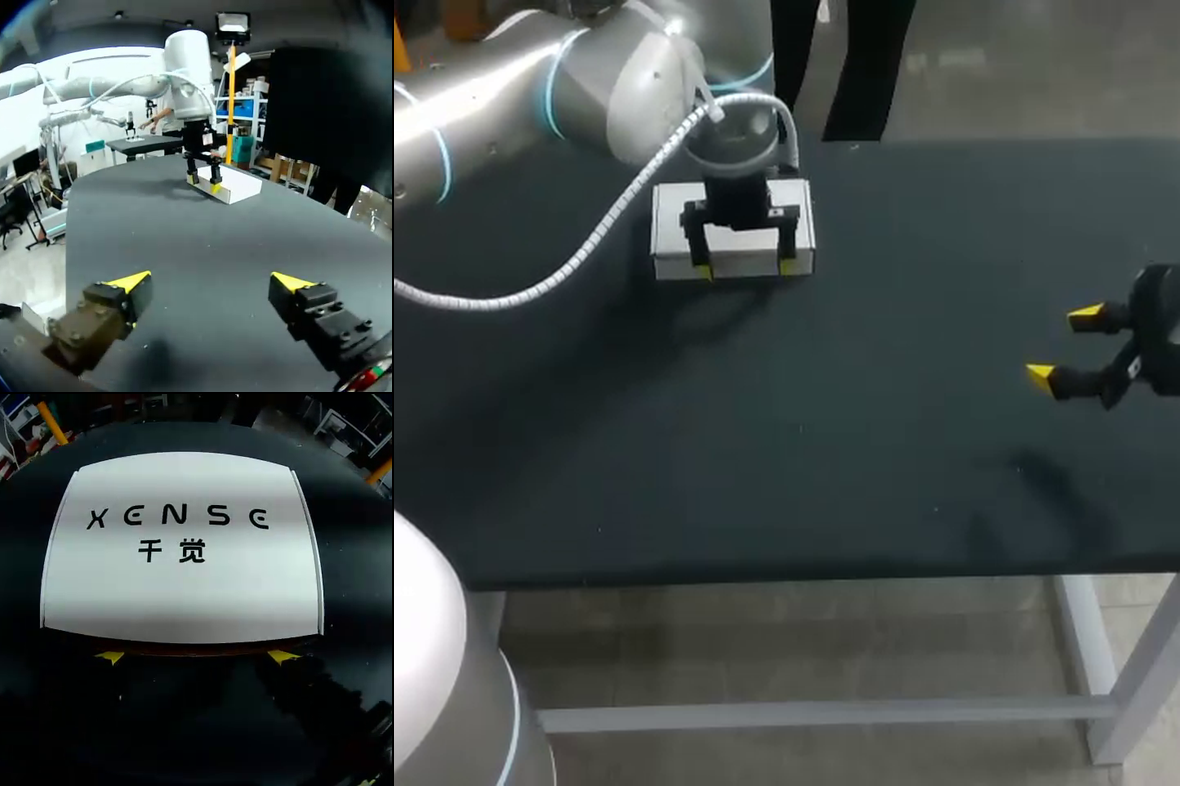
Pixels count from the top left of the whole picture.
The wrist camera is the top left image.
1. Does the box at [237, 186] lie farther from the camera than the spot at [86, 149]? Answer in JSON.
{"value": false}
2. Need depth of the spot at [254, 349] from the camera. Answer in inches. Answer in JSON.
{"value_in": 5.1}
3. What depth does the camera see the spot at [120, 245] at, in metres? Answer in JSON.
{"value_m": 0.306}
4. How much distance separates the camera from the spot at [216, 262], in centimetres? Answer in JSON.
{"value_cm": 27.1}
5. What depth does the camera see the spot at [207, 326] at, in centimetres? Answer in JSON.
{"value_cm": 16.7}
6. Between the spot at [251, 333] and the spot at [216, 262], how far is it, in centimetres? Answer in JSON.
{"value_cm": 13.6}
